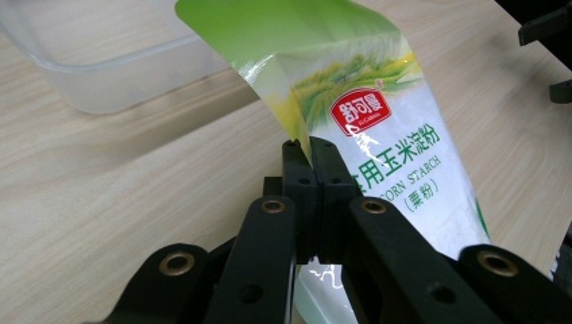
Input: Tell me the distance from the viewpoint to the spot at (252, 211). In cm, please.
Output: ~7.4 cm
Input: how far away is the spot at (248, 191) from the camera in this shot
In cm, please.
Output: ~18.4 cm
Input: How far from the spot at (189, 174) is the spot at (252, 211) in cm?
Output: ~11.4 cm
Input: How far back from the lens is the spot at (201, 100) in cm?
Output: ~20.1 cm
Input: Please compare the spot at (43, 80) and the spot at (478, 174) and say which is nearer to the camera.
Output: The spot at (43, 80)
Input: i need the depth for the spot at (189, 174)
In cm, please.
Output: ~17.7 cm
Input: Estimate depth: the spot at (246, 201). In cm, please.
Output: ~18.0 cm
